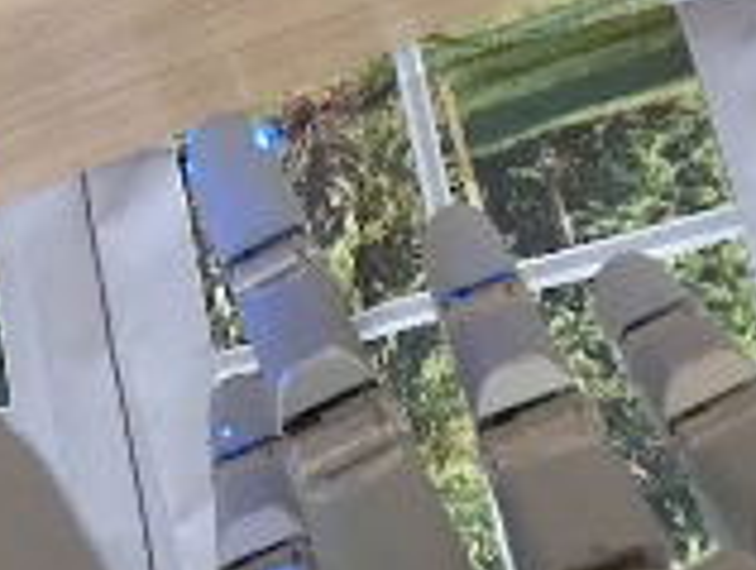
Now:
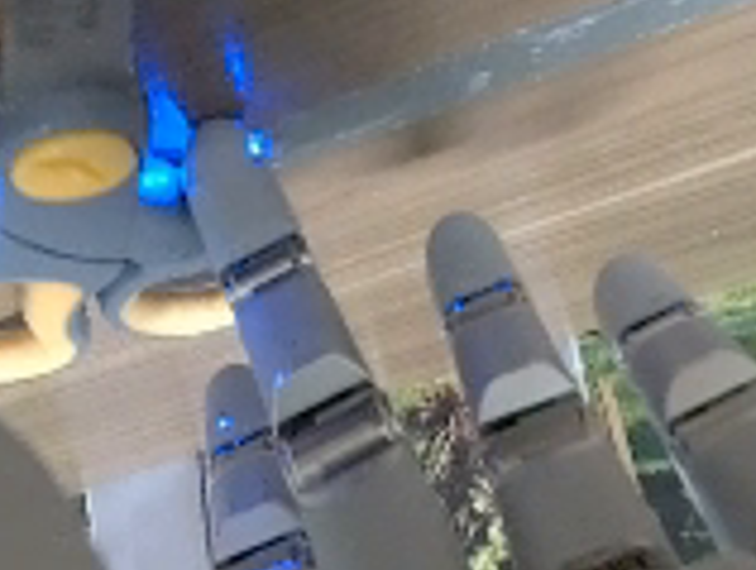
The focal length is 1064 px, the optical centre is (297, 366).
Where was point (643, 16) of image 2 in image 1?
out of view
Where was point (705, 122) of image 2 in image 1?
out of view
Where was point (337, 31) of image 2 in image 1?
out of view
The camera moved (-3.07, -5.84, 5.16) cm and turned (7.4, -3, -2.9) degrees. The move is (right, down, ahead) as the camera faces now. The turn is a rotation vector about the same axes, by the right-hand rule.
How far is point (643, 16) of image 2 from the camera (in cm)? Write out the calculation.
Same point in image 1: out of view, so can't triangulate
Estimated depth ≈ 17.6 cm
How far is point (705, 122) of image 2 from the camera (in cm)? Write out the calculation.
Same point in image 1: out of view, so can't triangulate
Estimated depth ≈ 23.3 cm
